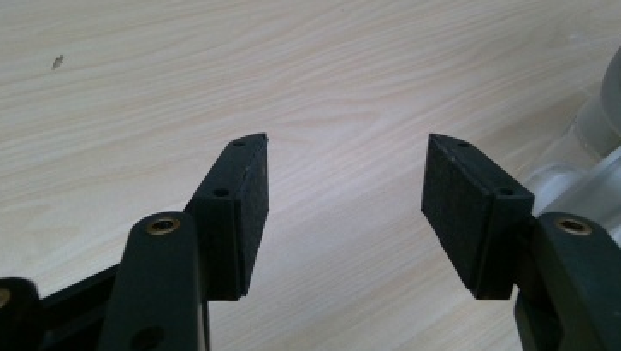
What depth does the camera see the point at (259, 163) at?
The point at (259, 163) sits about 10 cm away.

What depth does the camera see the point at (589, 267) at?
The point at (589, 267) sits about 6 cm away.

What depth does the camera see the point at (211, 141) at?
The point at (211, 141) sits about 24 cm away.

